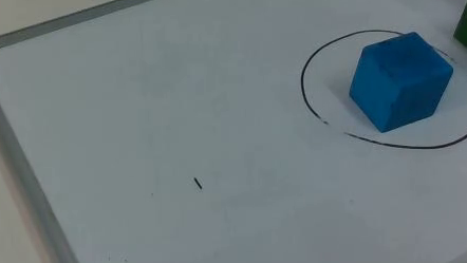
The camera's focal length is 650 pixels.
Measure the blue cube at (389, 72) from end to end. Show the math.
Physical span: about 7.8 cm
Edge pixels: (365, 48), (431, 114)
Apparent span = sqrt((431 - 365)^2 + (114 - 48)^2) = 93 px
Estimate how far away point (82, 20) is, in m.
0.622
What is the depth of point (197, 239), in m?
0.453
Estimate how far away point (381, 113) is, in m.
0.503
